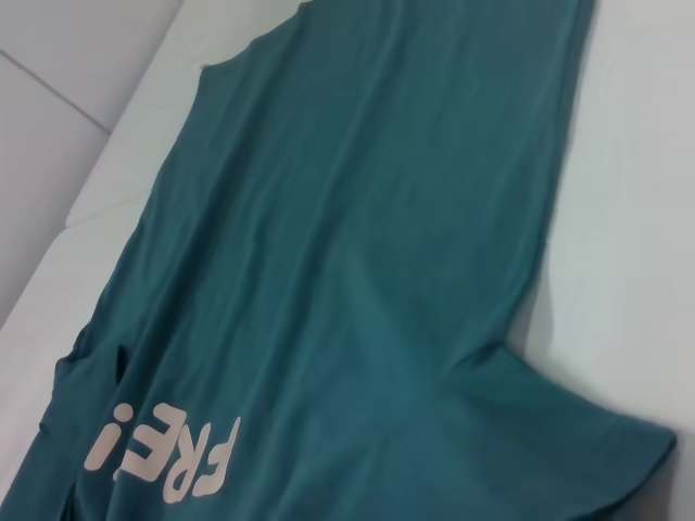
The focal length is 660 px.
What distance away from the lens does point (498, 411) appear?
0.278 meters

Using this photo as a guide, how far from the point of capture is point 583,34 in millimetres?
380

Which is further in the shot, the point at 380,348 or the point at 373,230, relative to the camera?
the point at 373,230

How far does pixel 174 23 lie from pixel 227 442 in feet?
2.903

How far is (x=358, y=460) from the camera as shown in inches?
12.35

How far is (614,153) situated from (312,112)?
30.6 centimetres

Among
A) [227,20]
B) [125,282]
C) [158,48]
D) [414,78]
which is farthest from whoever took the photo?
[158,48]

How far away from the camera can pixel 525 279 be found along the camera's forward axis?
309 mm

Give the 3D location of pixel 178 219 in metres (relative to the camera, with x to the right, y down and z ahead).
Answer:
(-0.169, -0.042, 0.637)

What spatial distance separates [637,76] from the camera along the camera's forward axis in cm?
33.4

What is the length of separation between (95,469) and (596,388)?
0.361 m

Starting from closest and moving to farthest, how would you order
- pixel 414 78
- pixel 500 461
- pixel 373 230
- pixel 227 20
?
pixel 500 461
pixel 373 230
pixel 414 78
pixel 227 20

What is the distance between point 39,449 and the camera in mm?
552

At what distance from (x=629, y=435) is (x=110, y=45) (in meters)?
1.002

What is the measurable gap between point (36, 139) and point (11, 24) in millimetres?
160

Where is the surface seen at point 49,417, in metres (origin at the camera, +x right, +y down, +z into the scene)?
(-0.261, 0.132, 0.569)

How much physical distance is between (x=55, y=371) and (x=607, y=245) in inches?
19.75

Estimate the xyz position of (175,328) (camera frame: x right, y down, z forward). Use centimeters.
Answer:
(-14.2, 5.2, 52.5)

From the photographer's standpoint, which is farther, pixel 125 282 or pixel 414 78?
pixel 125 282

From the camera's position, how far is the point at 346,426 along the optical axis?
0.334 metres

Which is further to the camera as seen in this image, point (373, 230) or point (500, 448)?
point (373, 230)

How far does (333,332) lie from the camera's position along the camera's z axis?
0.386 meters

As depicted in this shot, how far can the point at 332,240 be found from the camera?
17.26 inches
